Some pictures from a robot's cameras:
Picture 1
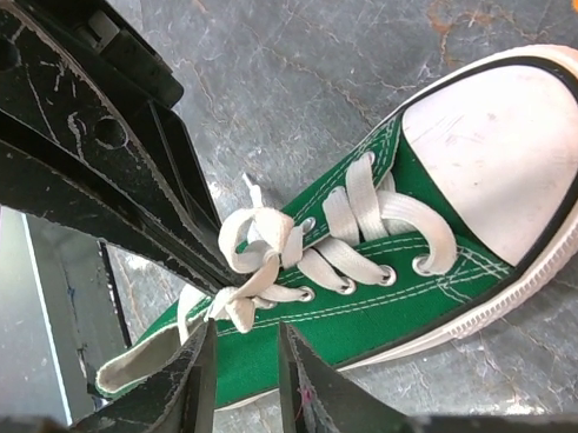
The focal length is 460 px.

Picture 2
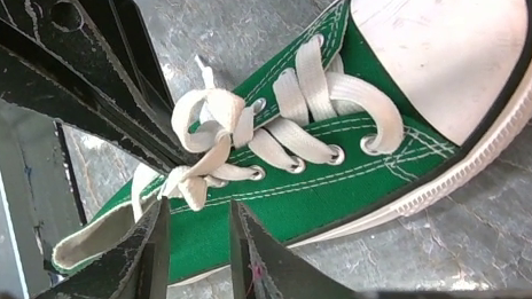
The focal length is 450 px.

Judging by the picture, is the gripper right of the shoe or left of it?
left
